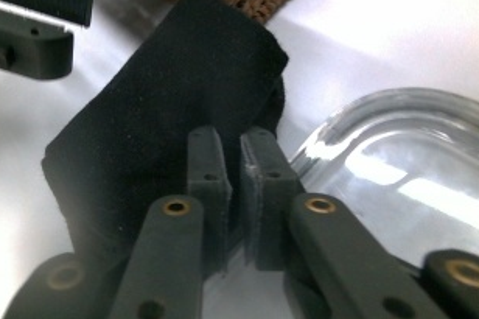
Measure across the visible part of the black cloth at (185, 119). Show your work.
True size ≈ 8.2 cm
Edge pixels: (73, 243), (265, 31)
Size in pixels = √((265 − 73)² + (243 − 31)²) = 286 px
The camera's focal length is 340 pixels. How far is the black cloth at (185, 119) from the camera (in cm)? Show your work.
Distance = focal length × true size ÷ size in pixels = 340 × 8.2 ÷ 286 = 9.7 cm
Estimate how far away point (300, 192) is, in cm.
7.2
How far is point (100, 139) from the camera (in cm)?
9.6
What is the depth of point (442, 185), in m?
0.10
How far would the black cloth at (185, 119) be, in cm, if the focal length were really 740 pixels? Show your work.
Distance = focal length × true size ÷ size in pixels = 740 × 8.2 ÷ 286 = 21.2 cm
